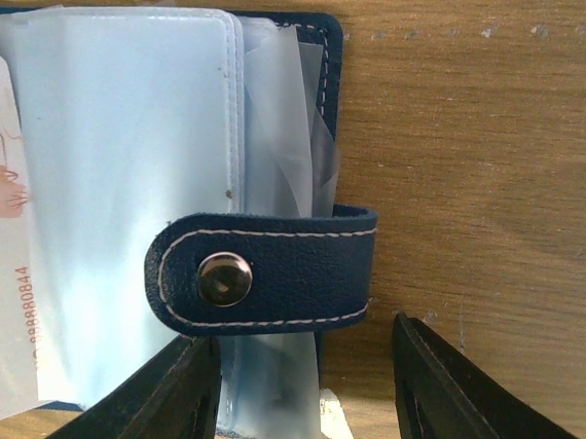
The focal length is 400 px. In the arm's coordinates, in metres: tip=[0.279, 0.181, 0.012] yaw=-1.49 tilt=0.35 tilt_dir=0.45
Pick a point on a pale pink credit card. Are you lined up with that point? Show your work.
Pale pink credit card: pixel (7, 326)
Spot straight below the gripper: (306, 342)
Gap right in the image ≈ -0.067 m
Gap up in the image ≈ 0.006 m
Image right, in the arm's axes = (cos(yaw), sin(yaw)) = (cos(-1.49), sin(-1.49)) = (0.081, -0.997)
Image up, in the arm's axes = (-sin(yaw), cos(yaw)) = (0.997, 0.081)
Move = gap right × image right + gap up × image up = -0.067 × (0.081, -0.997) + 0.006 × (0.997, 0.081) = (0.001, 0.067) m
Goal = tip + move = (0.279, 0.181) + (0.001, 0.067) = (0.280, 0.248) m
Length of the move = √(0.001² + 0.067²) = 0.067 m
Lined up (within 0.02 m)? 0.067 ≥ 0.02, so no
